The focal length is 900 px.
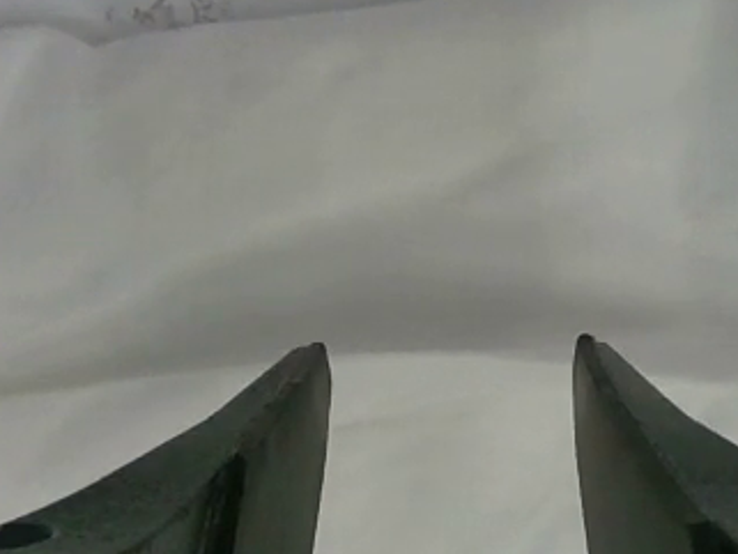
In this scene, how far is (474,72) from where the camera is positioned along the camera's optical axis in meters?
0.23

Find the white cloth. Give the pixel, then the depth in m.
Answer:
[398,159], 0.233 m

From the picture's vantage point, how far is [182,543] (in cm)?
7.5

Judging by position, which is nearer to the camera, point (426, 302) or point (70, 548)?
point (70, 548)

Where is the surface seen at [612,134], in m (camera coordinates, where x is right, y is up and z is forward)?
(0.069, 0.040, 0.248)

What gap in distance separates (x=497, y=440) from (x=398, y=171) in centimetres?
8.4

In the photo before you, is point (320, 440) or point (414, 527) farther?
point (414, 527)

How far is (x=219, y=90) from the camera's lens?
0.22m

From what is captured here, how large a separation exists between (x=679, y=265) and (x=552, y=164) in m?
0.05

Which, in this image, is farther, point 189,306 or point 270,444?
point 189,306

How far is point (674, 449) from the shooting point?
0.308ft

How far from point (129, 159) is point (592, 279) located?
130 mm

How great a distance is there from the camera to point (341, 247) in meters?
0.23

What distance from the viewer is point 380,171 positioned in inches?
9.16

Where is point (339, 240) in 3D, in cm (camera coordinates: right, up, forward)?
(-0.7, 1.0, 23.4)

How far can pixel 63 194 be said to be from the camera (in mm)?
214

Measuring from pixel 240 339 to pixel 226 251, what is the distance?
2.3cm

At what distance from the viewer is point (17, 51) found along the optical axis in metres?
0.20
